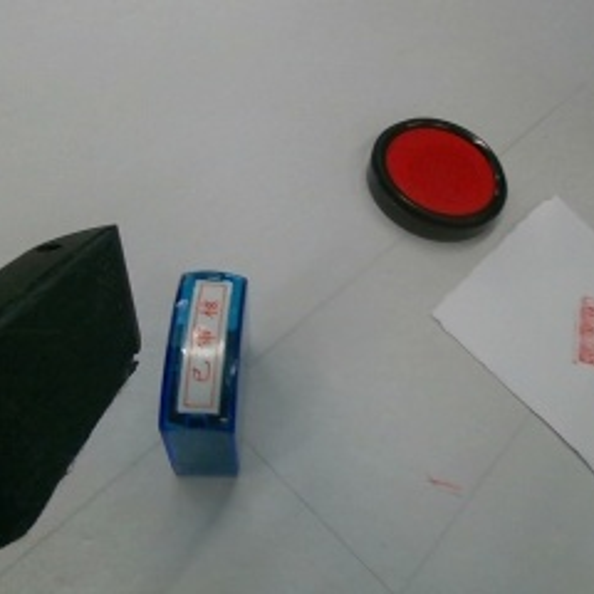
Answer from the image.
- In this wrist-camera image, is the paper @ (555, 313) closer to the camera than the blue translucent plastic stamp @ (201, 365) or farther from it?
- farther
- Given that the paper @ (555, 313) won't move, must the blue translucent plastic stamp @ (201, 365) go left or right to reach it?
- right
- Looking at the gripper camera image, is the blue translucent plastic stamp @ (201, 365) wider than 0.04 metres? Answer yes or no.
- no
